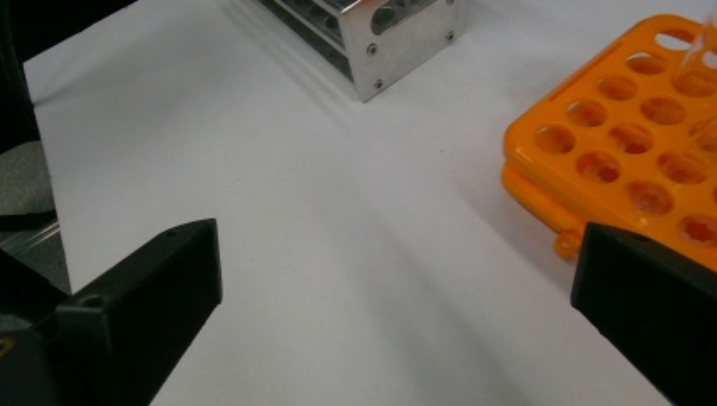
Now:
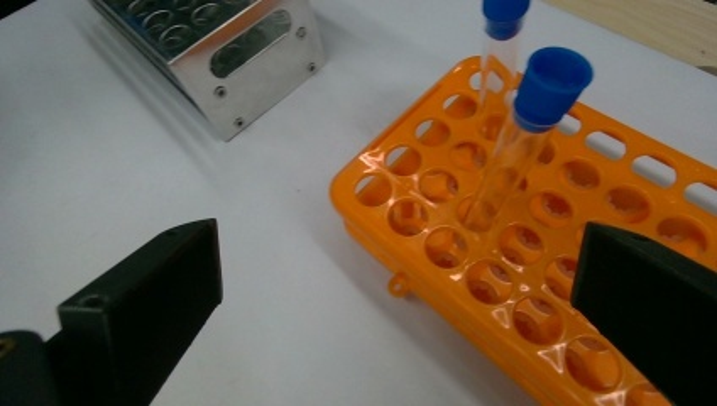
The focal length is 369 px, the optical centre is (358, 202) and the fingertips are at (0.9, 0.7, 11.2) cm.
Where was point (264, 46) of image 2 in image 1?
[417, 8]
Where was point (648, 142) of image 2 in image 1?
out of view
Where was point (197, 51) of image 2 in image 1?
[366, 2]
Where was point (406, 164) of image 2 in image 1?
[590, 117]
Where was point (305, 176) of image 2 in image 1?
[448, 138]
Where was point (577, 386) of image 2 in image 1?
out of view
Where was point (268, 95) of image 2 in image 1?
[408, 60]
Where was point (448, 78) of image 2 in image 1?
[630, 36]
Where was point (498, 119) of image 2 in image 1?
[696, 77]
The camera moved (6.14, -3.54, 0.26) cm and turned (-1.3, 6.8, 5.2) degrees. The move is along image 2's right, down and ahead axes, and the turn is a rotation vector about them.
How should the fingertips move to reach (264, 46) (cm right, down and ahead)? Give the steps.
Match in image 1: (417, 8)
Lens distortion: small
Corrected for the turn = (417, 8) rotated by (1.3, -6.8, -5.2) degrees = (355, -4)
Parallax in x = 355 - 264 = 91 px
Pixels from centre = 355 - 358 = -3 px
Depth = (focal length * move right - pixels from centre * move ahead) / parallax = (369 * 6.14 - (-3) * 0.26) / 91 = (2265.66 - (-0.78)) / 91 = 2266.44 / 91 = 24.9 cm
Right of the camera = (x - centre x) * depth / focal length = (264 - 358) * 24.9 / 369 = -6.3 cm
Down from the camera = (y - centre y) * depth / focal length = (46 - 202) * 24.9 / 369 = -10.5 cm
Offset = (right, down, depth) - fingertips = (-6.3, -10.5, 24.9) - (0.9, 0.7, 11.2) = (-7.2, -11.2, 13.7) cm
If I closed now, would that point be between the fingertips? no
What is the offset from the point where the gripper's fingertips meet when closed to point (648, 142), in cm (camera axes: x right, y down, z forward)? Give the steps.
Match in image 1: out of view, so can't triangulate
Depth ≈ 16.9 cm
Right of the camera = (x - centre x) * depth / focal length = (648 - 358) * 16.9 / 369 = 13.3 cm
Down from the camera = (y - centre y) * depth / focal length = (142 - 202) * 16.9 / 369 = -2.7 cm
Offset = (right, down, depth) - fingertips = (13.3, -2.7, 16.9) - (0.9, 0.7, 11.2) = (12.4, -3.4, 5.7) cm
If I closed now, would that point be between the fingertips? no
